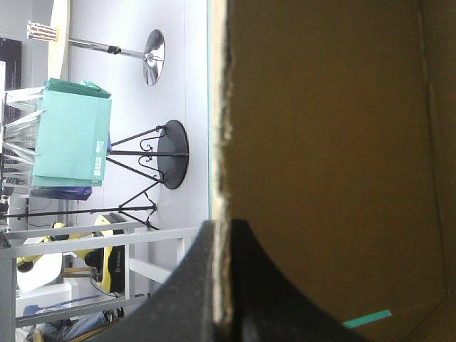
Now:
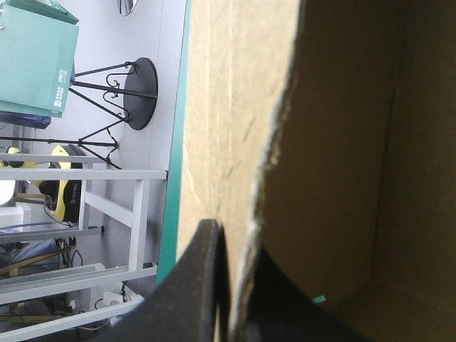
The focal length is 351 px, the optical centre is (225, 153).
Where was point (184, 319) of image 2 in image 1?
on the gripper
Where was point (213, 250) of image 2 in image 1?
on the gripper
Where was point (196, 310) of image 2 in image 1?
on the gripper
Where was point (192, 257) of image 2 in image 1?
on the gripper
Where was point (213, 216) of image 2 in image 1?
moved
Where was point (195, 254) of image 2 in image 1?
on the gripper
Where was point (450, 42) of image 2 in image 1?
out of view
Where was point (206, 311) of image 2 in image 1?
on the gripper
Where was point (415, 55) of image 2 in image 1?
out of view
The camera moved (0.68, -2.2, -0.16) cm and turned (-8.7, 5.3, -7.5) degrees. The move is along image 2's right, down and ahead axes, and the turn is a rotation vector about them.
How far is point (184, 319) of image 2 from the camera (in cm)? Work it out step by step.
In image 1: it moves with the camera, so can't triangulate
Depth by eye ≈ 6.4 cm
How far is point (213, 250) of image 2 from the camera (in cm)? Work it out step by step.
In image 1: it moves with the camera, so can't triangulate
Depth by eye ≈ 9.3 cm
